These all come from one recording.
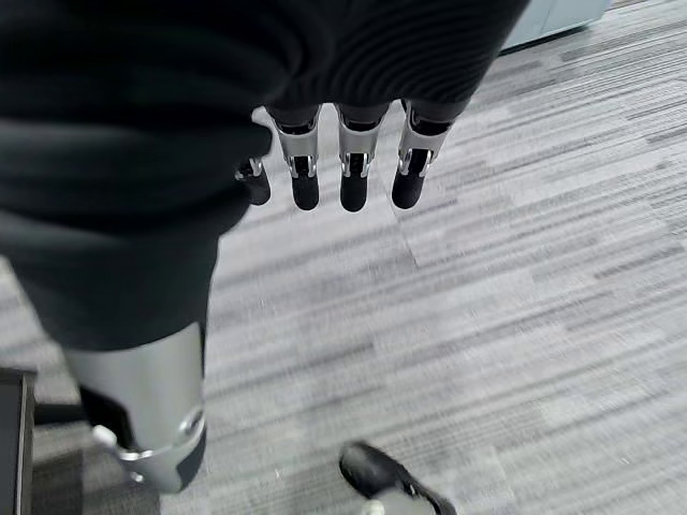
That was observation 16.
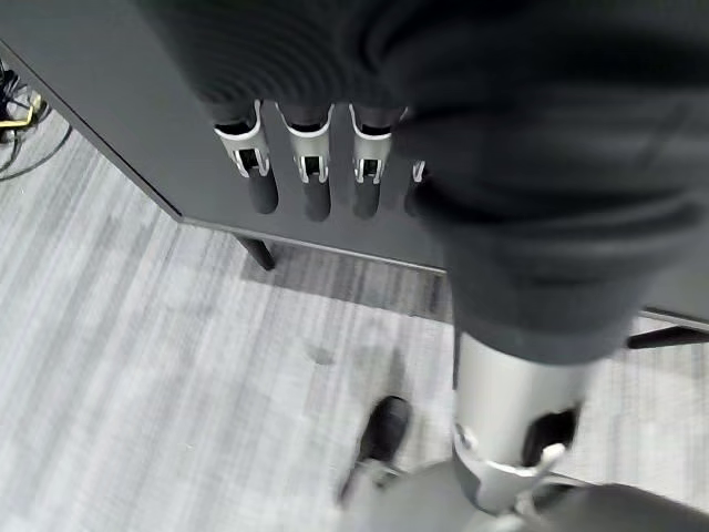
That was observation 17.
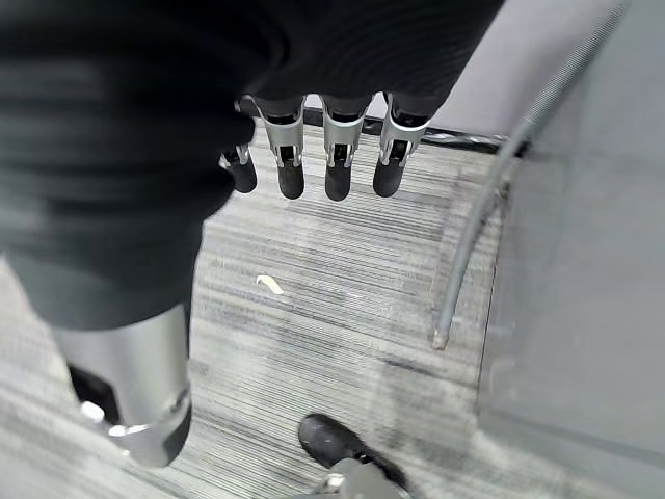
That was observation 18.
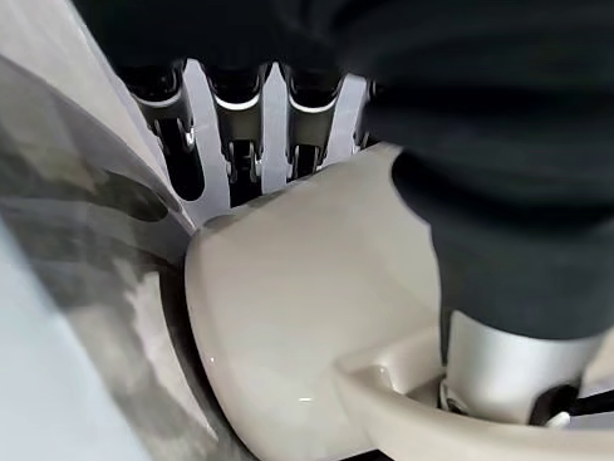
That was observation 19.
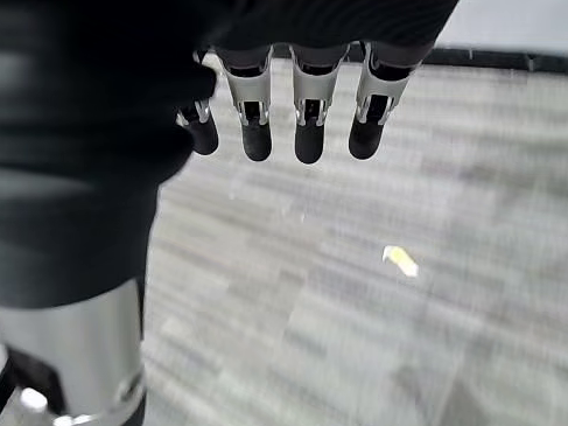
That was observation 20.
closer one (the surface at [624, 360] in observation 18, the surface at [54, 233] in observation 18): The surface at [54, 233] in observation 18
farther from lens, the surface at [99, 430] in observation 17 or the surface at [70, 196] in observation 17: The surface at [70, 196] in observation 17
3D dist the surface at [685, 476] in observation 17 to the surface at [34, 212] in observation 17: 1.33 meters
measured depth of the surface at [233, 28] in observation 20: 0.07 meters
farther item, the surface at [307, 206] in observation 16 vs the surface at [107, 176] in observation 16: The surface at [307, 206] in observation 16
